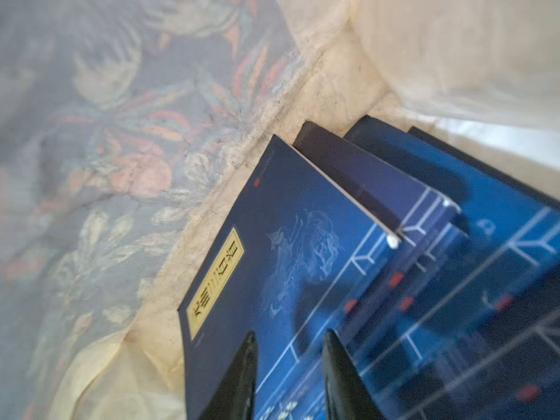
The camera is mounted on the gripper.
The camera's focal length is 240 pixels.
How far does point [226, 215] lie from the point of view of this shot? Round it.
20 centimetres

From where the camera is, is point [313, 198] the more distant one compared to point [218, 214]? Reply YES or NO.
NO

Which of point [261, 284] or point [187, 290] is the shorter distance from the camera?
Point [261, 284]

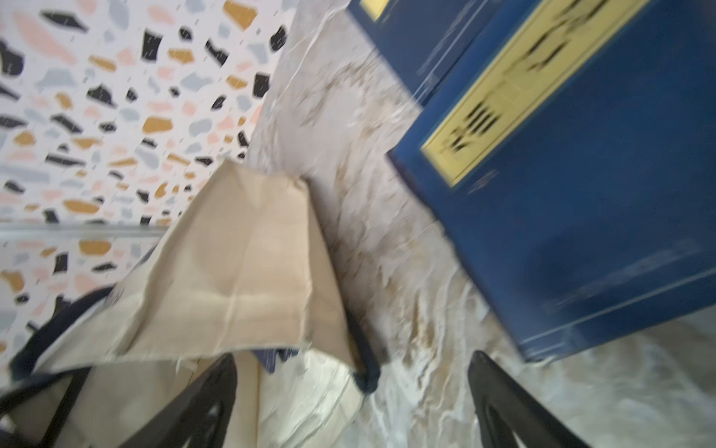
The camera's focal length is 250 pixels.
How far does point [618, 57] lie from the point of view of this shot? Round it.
9 centimetres

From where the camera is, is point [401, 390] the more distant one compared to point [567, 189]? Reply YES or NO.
YES

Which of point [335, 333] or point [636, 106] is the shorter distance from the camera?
Point [636, 106]

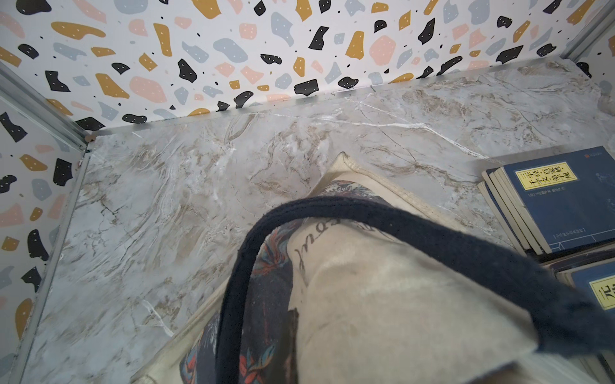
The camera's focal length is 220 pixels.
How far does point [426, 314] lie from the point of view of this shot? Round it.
7 centimetres

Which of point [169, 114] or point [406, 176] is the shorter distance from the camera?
Point [406, 176]

